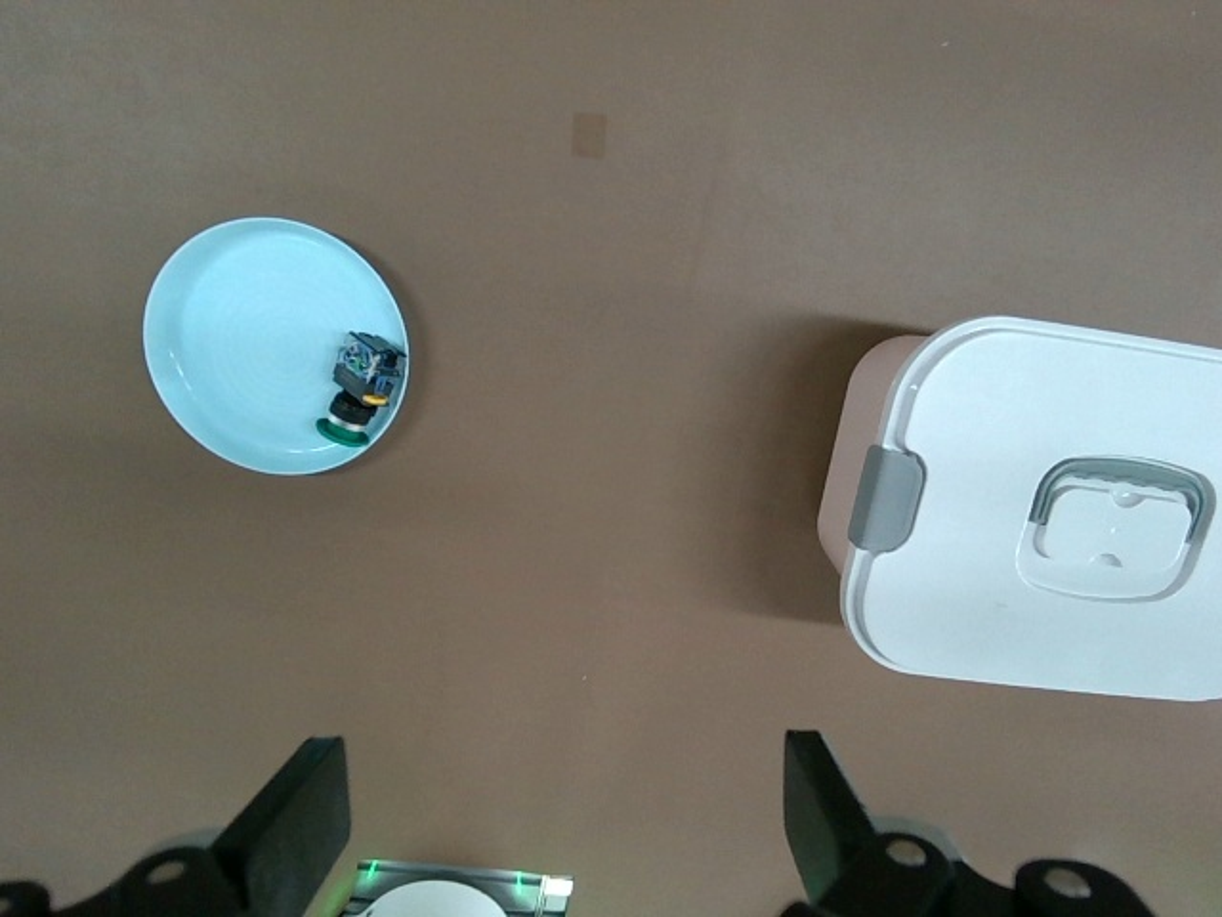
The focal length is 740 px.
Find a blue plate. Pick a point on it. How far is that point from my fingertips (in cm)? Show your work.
Where the fingertips would meet: at (570, 746), depth ≈ 16.4 cm
Blue plate: at (252, 310), depth ≈ 54.0 cm
Forward = object depth − fingertip depth = 54.0 − 16.4 = 37.6 cm
Right of the fingertips ≈ -25.7 cm
Down from the fingertips ≈ -17.7 cm
Total distance = √(forward² + right² + down²) = √(37.6² + (-25.7)² + (-17.7)²) = 48.9 cm
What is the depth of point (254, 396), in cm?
55.6
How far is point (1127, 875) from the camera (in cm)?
74.9
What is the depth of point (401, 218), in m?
0.534
